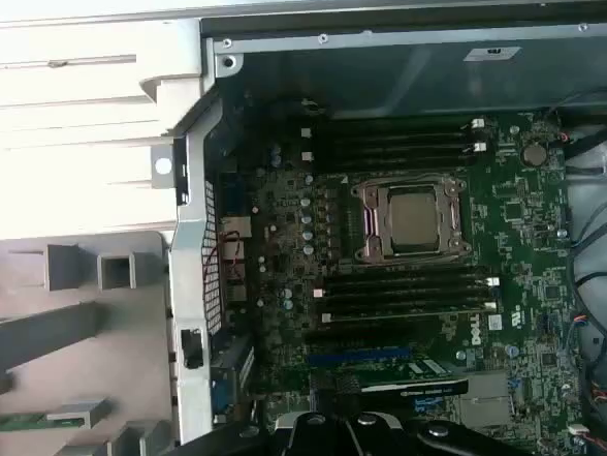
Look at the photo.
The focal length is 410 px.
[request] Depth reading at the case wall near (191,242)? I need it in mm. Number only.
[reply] 210
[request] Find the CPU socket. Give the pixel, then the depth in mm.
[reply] (408,223), 353 mm
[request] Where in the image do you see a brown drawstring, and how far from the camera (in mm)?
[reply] no brown drawstring in this image
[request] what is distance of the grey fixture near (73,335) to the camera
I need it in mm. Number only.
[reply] 331
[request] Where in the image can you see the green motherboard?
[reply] (516,211)
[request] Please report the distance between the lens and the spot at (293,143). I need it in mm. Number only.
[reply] 361
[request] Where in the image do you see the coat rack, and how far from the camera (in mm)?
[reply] not visible
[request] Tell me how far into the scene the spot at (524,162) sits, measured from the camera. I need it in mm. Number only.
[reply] 362
